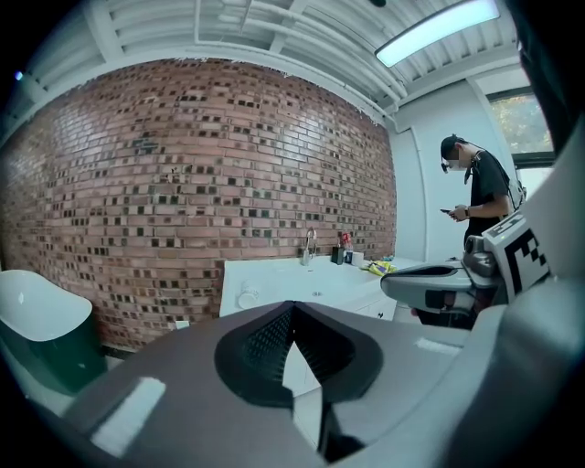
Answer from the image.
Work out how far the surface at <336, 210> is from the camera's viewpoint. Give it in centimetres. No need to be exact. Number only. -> 108
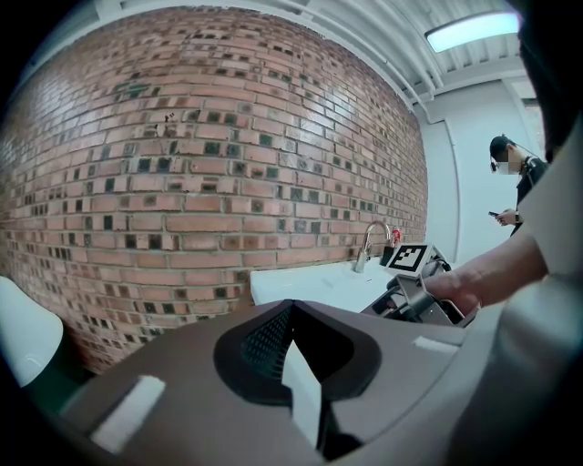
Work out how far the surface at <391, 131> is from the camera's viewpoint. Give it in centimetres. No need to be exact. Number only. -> 76
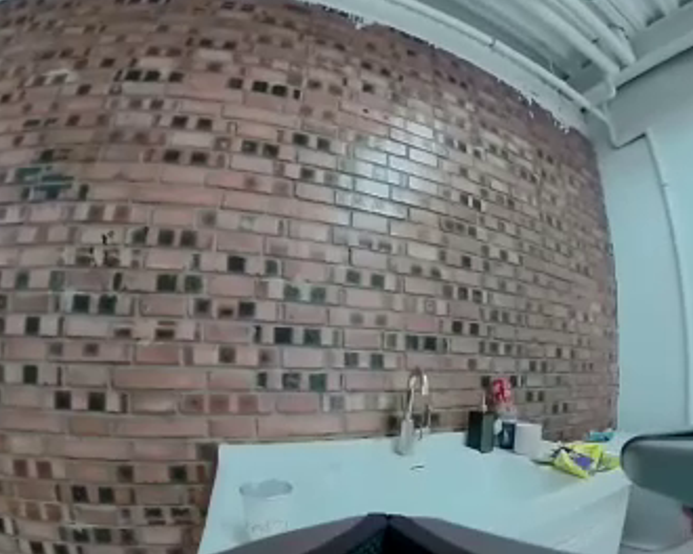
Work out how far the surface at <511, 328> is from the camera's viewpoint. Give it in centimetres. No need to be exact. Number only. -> 109
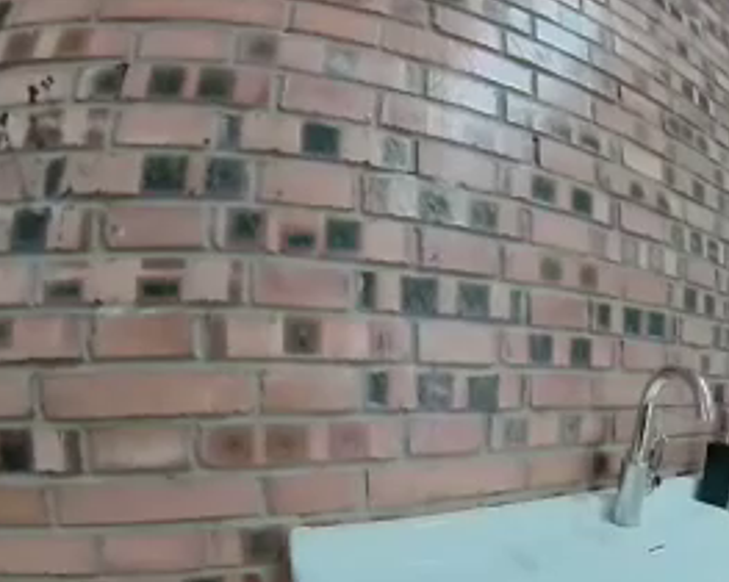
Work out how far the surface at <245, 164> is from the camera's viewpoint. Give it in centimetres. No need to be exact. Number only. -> 51
